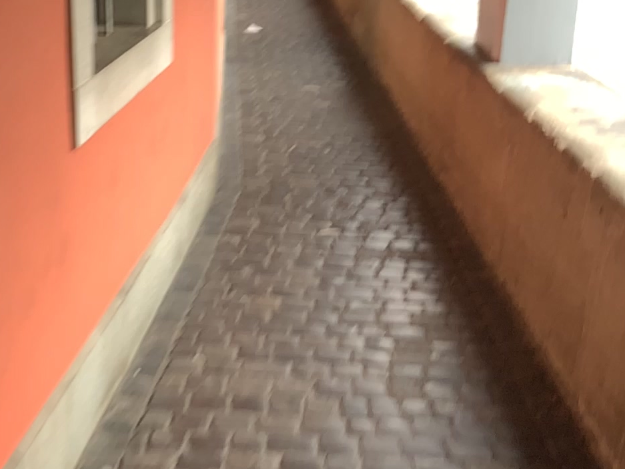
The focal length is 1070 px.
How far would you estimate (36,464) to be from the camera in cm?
222

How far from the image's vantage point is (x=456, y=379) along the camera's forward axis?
3.02 metres

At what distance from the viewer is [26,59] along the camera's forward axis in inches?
78.7

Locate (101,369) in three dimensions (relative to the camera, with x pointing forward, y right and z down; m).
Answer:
(2.73, -0.55, 0.35)

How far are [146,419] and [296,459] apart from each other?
412 mm

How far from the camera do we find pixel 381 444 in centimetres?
266

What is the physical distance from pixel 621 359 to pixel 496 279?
3.81 feet

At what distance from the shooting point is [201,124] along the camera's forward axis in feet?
14.1

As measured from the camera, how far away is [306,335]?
325cm

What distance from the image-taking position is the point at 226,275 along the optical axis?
12.1 ft

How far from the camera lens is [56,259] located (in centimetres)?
231

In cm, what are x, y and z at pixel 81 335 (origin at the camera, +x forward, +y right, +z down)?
(255, -56, 24)

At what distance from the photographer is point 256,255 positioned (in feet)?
12.7

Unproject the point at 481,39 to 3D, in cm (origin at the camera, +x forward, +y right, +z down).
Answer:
(409, 63, -73)
